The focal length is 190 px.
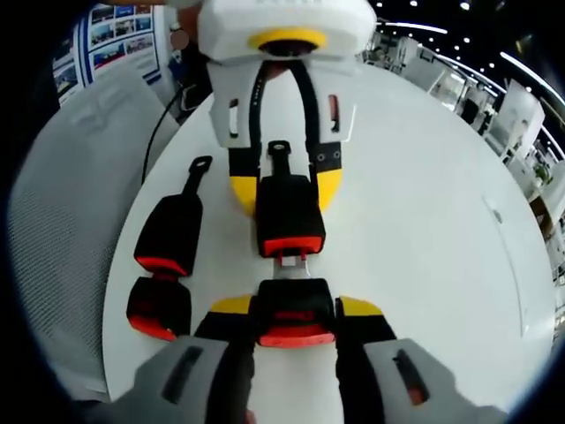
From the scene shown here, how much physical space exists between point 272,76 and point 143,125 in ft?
0.851

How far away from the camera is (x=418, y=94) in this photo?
0.629m

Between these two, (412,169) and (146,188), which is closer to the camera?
(146,188)

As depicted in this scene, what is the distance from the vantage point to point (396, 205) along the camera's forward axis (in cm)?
18.8

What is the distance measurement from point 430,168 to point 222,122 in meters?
0.311

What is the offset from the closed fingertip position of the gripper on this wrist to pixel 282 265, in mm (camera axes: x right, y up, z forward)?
(-9, 25, 11)

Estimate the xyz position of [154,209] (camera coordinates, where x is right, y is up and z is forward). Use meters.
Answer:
(-0.124, 0.006, 0.140)

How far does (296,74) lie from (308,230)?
11.2 centimetres

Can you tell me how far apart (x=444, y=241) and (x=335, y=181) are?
15.5cm

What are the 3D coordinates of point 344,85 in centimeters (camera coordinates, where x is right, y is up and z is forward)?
(3.7, 8.8, 9.9)

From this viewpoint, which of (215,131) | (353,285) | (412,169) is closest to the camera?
(215,131)

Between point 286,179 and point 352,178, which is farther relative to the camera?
point 352,178

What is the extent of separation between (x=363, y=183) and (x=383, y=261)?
0.096m

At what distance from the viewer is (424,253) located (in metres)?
0.154

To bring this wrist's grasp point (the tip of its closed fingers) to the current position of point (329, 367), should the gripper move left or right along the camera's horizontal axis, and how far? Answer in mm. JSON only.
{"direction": "right", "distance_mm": 25}

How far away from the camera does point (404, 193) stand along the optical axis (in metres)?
0.201

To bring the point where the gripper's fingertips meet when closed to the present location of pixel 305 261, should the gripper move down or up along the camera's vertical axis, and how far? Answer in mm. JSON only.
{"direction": "up", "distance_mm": 27}

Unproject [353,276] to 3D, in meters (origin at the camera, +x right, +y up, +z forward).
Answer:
(0.053, -0.049, 0.143)

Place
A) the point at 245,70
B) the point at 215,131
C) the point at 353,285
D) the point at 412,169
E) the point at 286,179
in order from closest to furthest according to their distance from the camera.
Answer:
the point at 245,70
the point at 215,131
the point at 353,285
the point at 286,179
the point at 412,169

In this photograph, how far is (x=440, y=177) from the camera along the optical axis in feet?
0.752

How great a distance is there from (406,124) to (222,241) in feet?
1.465

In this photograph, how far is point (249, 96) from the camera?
10.0cm

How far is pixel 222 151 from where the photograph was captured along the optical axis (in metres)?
0.231

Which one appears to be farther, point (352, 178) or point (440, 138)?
point (440, 138)

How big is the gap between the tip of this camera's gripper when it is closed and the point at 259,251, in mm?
47

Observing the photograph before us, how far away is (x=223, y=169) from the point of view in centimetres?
21.0

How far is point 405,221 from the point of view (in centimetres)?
17.6
